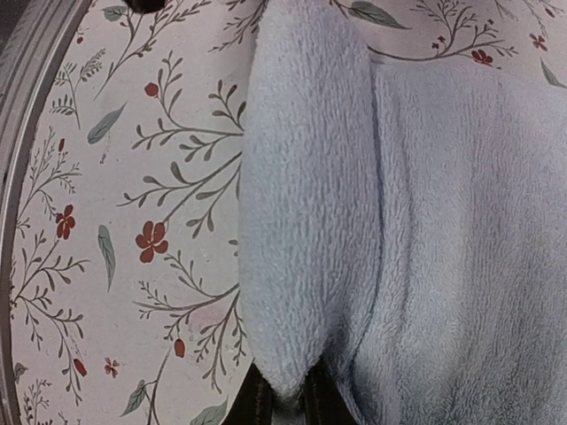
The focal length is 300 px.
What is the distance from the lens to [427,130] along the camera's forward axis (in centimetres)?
9.6

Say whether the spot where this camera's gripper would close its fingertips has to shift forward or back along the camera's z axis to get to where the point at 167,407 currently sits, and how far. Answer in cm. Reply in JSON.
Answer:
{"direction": "forward", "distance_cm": 1.8}

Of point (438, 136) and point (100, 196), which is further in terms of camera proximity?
point (100, 196)

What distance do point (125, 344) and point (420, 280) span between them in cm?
12.9

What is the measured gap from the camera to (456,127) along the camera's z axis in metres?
0.091

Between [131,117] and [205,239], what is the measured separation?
7.8 cm

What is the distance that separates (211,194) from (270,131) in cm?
4.9

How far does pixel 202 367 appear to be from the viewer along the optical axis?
112 mm

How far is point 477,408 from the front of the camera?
7.6 centimetres

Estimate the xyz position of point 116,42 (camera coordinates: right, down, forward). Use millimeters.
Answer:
(-107, -107, 151)

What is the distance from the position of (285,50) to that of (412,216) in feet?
0.222

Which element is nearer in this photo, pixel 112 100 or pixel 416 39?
pixel 416 39

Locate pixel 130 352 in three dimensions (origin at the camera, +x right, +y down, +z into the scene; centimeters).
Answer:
(-7.2, 6.6, 11.8)

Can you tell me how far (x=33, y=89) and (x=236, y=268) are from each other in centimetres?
21.4

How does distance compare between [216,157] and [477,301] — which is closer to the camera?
[477,301]

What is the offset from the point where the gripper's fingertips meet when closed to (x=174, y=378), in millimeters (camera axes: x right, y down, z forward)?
(-50, 21, 19)

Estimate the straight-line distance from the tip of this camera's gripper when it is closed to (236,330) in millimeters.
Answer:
28

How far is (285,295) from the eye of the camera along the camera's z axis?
0.248 ft

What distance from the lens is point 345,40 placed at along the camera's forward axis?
0.322 feet

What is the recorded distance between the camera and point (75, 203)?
0.136m

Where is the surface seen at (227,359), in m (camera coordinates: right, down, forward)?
(-0.023, 0.060, 0.111)

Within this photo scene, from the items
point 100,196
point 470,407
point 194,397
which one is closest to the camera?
point 470,407

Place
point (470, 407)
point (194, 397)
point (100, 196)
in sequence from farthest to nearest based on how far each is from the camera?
point (100, 196)
point (194, 397)
point (470, 407)

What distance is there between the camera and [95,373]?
0.392ft

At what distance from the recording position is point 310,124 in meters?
0.085

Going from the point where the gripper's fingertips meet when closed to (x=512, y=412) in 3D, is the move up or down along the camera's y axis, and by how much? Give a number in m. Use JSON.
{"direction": "down", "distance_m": 0.023}

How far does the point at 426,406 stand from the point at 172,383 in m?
0.104
